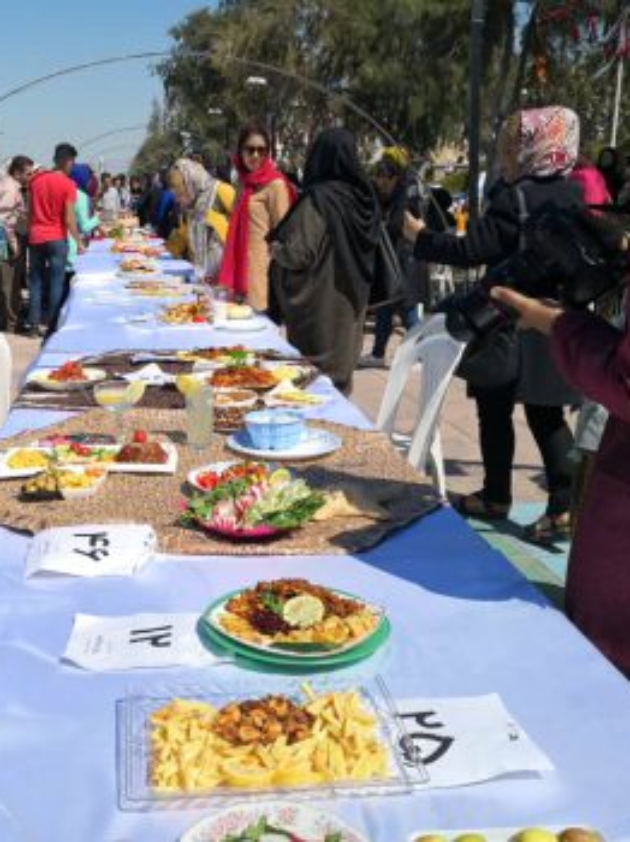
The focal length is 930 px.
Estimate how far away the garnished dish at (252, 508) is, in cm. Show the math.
Edge pixels: (186, 525), (322, 492)
Physical size ≈ 29.2 cm
Size in pixels = √((322 − 186)² + (525 − 492)²) = 140 px
Depth = focal length × physical size ÷ size in pixels = 930 × 29.2 ÷ 140 = 194.0 cm
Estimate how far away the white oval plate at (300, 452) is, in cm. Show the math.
Edge pixels: (227, 447), (342, 438)
Physical size ≈ 31.1 cm
Size in pixels = √((342 − 227)² + (447 − 438)²) = 115 px
Depth = focal length × physical size ÷ size in pixels = 930 × 31.1 ÷ 115 = 251.5 cm
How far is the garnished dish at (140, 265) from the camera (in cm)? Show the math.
Edge pixels: (118, 264), (156, 267)
Physical size ≈ 30.4 cm
Size in pixels = √((156 − 118)² + (267 − 264)²) = 38 px
Depth = focal length × physical size ÷ size in pixels = 930 × 30.4 ÷ 38 = 744.0 cm
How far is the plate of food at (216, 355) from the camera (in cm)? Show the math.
Edge pixels: (179, 357), (255, 353)
Physical size ≈ 30.2 cm
Size in pixels = √((255 − 179)² + (357 − 353)²) = 76 px
Depth = focal length × physical size ÷ size in pixels = 930 × 30.2 ÷ 76 = 369.6 cm
